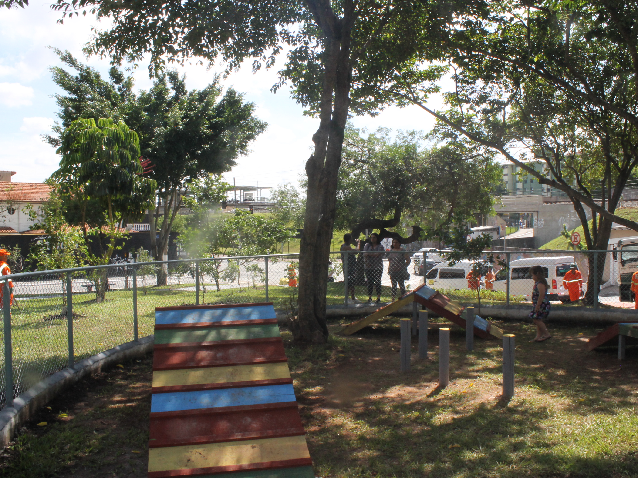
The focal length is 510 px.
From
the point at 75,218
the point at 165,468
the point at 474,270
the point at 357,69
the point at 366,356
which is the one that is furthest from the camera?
the point at 75,218

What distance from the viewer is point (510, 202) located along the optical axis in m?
50.3

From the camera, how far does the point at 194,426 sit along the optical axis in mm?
4395

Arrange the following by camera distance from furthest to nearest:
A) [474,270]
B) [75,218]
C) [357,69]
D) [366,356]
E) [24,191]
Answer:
1. [24,191]
2. [75,218]
3. [357,69]
4. [474,270]
5. [366,356]

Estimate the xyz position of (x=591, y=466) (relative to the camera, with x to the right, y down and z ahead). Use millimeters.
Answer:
(2262, 1888, 4133)

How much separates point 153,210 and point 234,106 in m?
6.30

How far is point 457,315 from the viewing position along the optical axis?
9112mm

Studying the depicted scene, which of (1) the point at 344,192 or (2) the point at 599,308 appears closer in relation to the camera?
(2) the point at 599,308

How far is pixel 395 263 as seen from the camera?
11.9m

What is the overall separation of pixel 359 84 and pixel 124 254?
2994 centimetres

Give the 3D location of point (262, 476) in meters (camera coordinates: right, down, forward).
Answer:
(-0.43, 1.81, 3.85)

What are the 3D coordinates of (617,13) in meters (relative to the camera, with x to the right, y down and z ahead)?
(6.19, -4.68, 10.33)

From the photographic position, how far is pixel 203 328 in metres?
6.23

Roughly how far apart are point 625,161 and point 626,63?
12.7ft

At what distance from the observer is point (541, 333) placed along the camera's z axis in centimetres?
933

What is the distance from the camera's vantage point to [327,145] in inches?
343

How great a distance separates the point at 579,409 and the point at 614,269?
60.7 feet

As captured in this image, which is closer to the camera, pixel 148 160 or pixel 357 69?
pixel 357 69

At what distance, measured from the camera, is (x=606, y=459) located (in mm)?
4245

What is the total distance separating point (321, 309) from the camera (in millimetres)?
8634

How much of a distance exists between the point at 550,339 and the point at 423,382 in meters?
3.96

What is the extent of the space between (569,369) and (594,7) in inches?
331

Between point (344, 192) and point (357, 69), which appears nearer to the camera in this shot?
point (357, 69)
